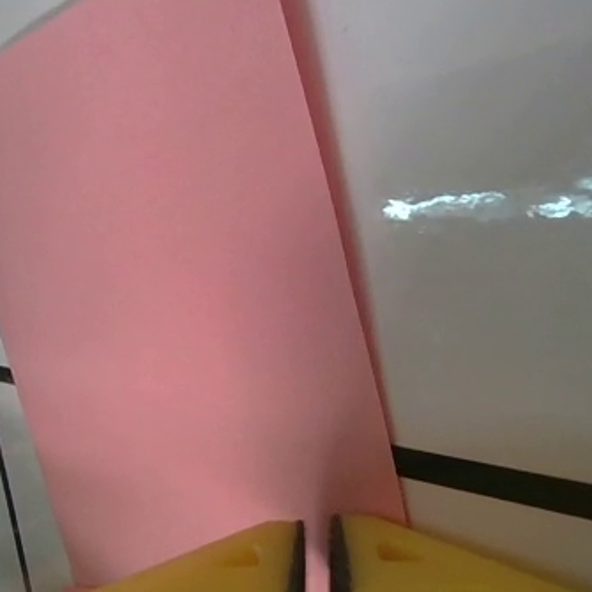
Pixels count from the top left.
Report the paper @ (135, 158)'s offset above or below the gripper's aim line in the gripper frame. 44 mm up
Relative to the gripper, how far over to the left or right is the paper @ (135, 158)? 28 mm left
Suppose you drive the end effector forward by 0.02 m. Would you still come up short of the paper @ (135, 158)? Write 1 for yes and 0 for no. 1
